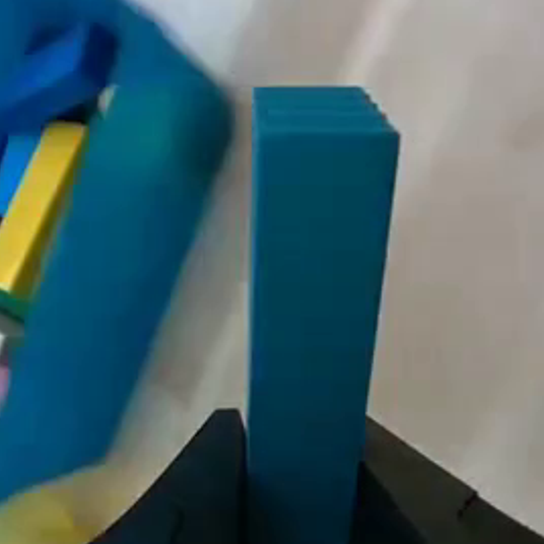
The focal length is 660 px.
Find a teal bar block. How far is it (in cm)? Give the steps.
Location: (319, 344)
Edges: (249, 353), (371, 356)
Apparent size = √((371 - 249)² + (356 - 353)²) = 122 px
Physical size ≈ 1.3 cm
Depth = focal length · physical size / apparent size = 660 · 1.3 / 122 = 7.0 cm
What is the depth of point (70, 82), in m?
0.26
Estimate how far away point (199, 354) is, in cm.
25.5
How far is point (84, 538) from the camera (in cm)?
28.5
